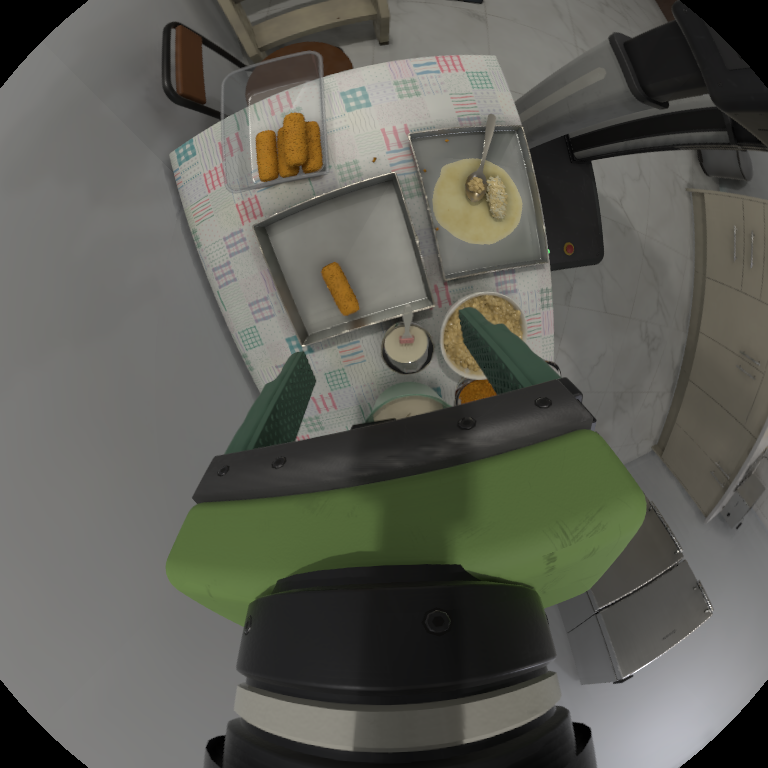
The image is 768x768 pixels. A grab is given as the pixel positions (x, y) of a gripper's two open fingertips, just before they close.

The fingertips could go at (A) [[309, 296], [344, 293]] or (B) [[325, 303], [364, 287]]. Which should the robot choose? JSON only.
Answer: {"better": "B", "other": "finger_hits_object"}

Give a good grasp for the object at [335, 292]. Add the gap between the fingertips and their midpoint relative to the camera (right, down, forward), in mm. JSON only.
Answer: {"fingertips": [[326, 294], [356, 280]], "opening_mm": 53, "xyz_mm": [-67, -150, 435]}

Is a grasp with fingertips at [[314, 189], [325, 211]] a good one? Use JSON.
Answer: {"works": true}

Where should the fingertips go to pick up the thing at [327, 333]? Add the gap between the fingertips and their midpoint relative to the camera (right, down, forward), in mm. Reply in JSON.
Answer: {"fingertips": [[263, 270], [287, 260]], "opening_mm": 44, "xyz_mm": [-168, -184, 405]}

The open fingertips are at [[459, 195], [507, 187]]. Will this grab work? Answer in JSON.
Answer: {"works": true}

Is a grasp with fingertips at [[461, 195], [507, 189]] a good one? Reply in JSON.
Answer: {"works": true}

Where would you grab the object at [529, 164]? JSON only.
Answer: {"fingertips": [[461, 194], [509, 191]]}

